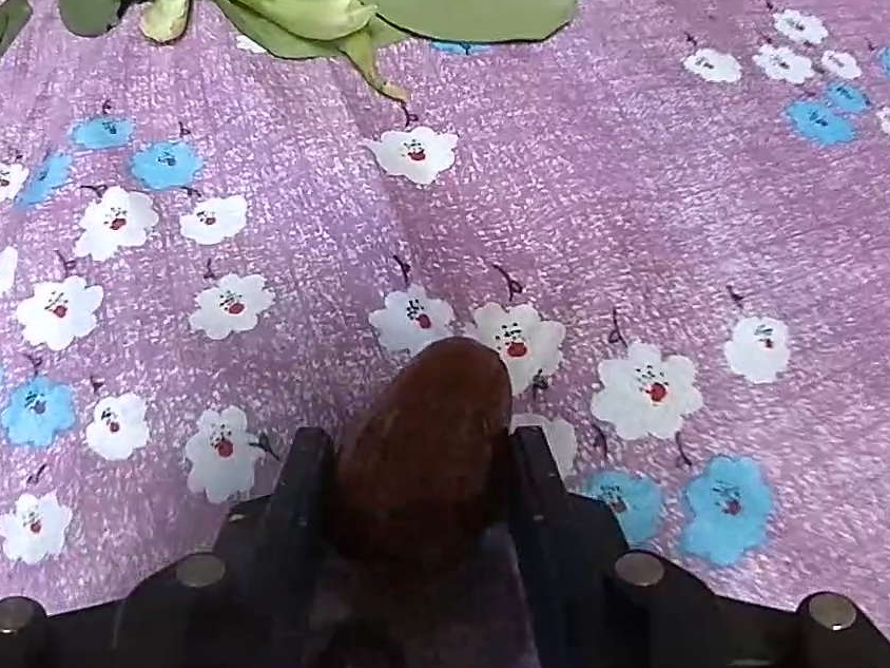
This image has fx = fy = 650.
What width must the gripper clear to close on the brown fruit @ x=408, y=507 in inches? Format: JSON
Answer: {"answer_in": 1.0}
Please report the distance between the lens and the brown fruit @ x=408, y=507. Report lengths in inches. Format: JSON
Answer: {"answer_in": 4.2}
